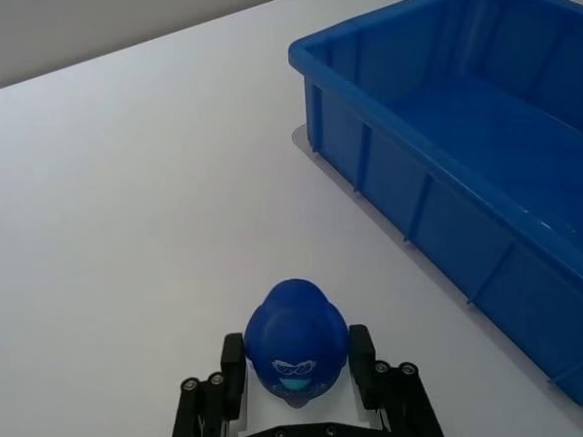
point <361, 360> vs point <156, 83> closest ... Point <361, 360>
lens-to-small round blue toy at <297, 335> distance ... 6.1 inches
more distant of the box at <430, 196> / point <7, 27> ... Point <7, 27>
